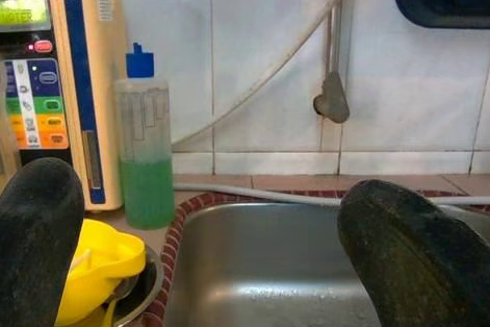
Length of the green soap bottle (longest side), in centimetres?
21.0 centimetres.

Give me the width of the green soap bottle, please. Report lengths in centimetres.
5.7 centimetres.

